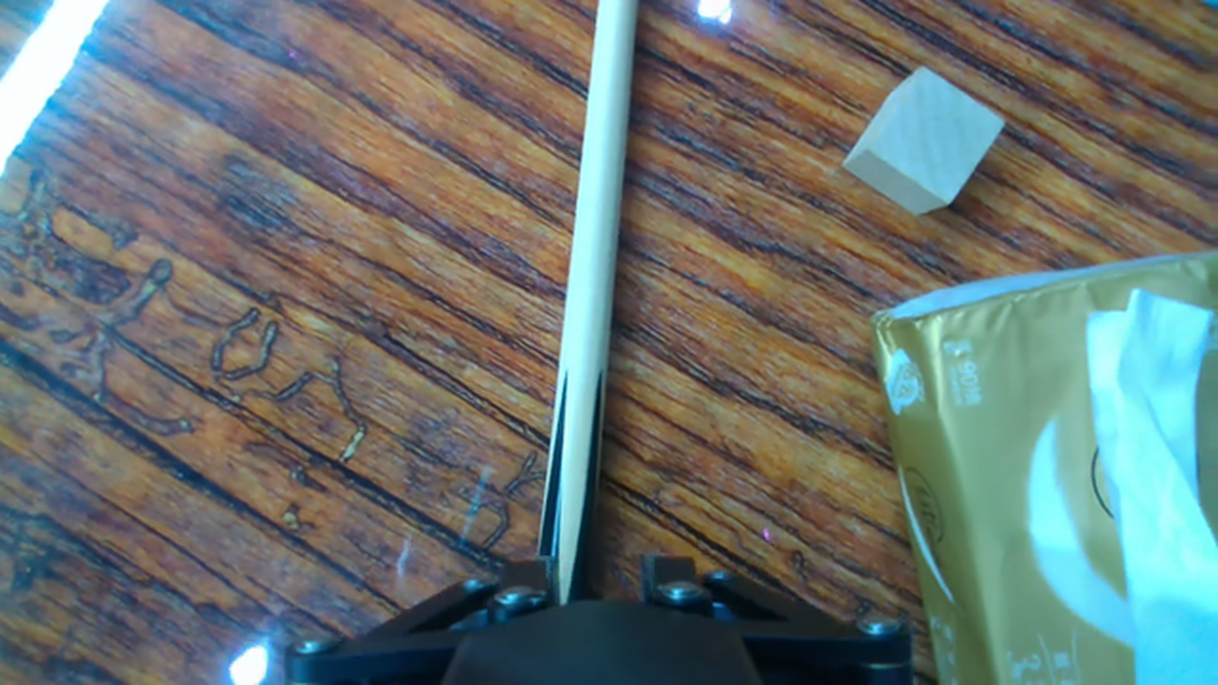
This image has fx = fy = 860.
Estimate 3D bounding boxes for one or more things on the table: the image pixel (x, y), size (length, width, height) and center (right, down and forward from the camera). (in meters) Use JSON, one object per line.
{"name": "wooden cube", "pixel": [927, 137], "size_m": [0.034, 0.033, 0.031], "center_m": [0.095, -0.061, 0.269]}

